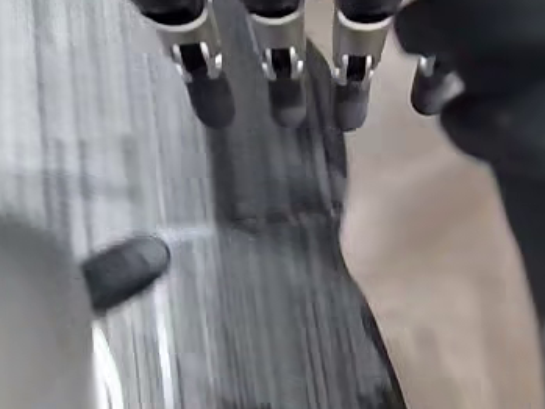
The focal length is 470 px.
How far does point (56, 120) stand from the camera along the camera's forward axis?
66.3 cm

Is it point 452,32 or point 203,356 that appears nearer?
point 452,32

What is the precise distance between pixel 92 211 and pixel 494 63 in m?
0.652

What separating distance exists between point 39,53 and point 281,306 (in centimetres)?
48.2

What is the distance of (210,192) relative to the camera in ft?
2.235

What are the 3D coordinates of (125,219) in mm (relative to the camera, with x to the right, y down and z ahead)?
(-194, 18, 659)

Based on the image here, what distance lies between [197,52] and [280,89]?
0.152 ft

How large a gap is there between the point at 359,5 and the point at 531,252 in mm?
89

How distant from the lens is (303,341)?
67.6 centimetres

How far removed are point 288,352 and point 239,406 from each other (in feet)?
0.298

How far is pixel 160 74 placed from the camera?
2.266 feet

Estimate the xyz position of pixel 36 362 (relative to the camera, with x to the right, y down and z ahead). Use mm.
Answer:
(-85, 57, 187)

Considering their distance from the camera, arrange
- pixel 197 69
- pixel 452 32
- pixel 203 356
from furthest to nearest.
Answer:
pixel 203 356
pixel 197 69
pixel 452 32

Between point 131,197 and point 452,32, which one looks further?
point 131,197

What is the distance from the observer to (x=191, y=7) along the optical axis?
0.390 ft

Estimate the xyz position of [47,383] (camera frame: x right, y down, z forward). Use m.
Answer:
(-0.082, 0.065, 0.189)

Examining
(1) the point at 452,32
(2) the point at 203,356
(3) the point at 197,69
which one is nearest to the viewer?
(1) the point at 452,32

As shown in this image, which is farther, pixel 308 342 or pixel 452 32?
pixel 308 342

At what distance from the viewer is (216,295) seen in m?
0.670

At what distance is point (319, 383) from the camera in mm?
671

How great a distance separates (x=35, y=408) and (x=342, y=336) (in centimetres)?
54.6

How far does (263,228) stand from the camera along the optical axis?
27.05 inches

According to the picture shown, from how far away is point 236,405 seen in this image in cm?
65.3
